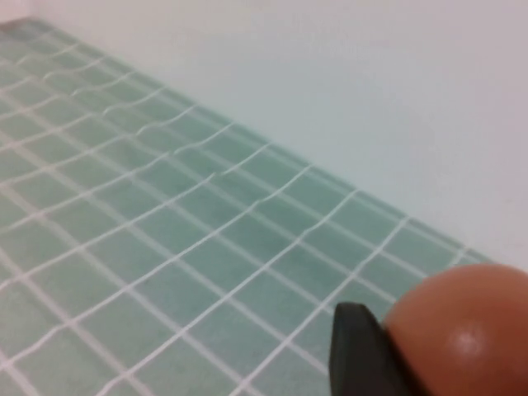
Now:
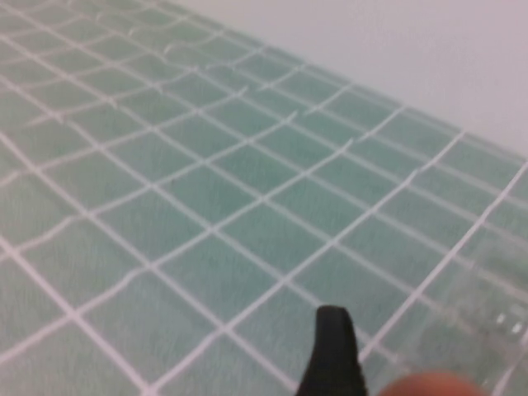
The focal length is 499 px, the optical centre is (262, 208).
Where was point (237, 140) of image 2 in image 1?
[204, 233]
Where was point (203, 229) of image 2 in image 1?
[173, 333]
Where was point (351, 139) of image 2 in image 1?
[307, 228]
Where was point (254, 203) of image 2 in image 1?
[218, 302]
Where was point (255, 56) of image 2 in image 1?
[221, 136]
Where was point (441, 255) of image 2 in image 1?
hidden
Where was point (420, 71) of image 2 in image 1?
[367, 159]
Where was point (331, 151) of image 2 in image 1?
[288, 241]
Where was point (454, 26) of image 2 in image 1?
[395, 126]
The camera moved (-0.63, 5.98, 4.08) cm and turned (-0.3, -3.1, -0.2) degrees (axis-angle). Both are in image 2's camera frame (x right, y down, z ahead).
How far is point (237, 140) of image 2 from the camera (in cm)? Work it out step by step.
Match in image 1: (204, 233)
Lens distortion: small
With the camera's turn undone = (204, 233) rotated by (0.3, 3.1, 0.2) degrees = (231, 230)
Parallax in y = 230 - 140 = 90 px
Pixels from centre = 230 - 208 = 22 px
Depth = (focal length * move down - pixels from centre * move ahead) / parallax = (499 * 5.98 - 22 * 4.08) / 90 = (2984.02 - 89.76) / 90 = 2894.26 / 90 = 32.2 cm
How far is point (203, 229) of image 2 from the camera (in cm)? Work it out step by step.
Match in image 1: (173, 333)
Lens distortion: small
With the camera's turn undone = (173, 333) rotated by (0.3, 3.1, 0.2) degrees = (200, 329)
Parallax in y = 329 - 229 = 100 px
Pixels from centre = 329 - 208 = 121 px
Depth = (focal length * move down - pixels from centre * move ahead) / parallax = (499 * 5.98 - 121 * 4.08) / 100 = (2984.02 - 493.68) / 100 = 2490.34 / 100 = 24.9 cm
